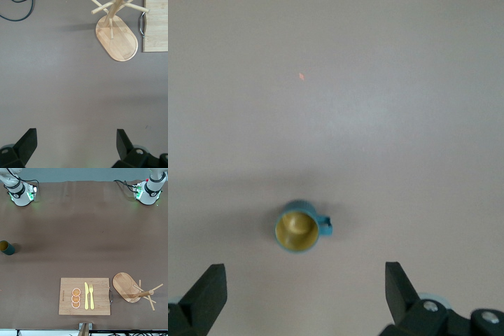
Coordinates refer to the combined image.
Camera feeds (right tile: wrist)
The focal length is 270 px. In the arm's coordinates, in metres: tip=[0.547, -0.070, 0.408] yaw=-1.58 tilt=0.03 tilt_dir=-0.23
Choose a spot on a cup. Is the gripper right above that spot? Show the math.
Cup: pixel (299, 227)
Going straight down, the gripper lands at: (315, 180)
Offset right in the image: about -0.035 m
Offset up in the image: about -0.097 m
Image right, in the arm's axes = (cos(yaw), sin(yaw)) = (cos(-1.58), sin(-1.58)) = (-0.009, -1.000)
Image up, in the arm's axes = (-sin(yaw), cos(yaw)) = (1.000, -0.009)
Move = offset right * image right + offset up * image up = -0.035 * (-0.009, -1.000) + (-0.097) * (1.000, -0.009) = (-0.097, 0.036) m
Goal = tip + move = (0.547, -0.070) + (-0.097, 0.036) = (0.450, -0.034) m
Distance to move = sqrt((-0.097)^2 + 0.036^2) = 0.103 m
Lined up (within 0.02 m)? 0.103 >= 0.02, so no
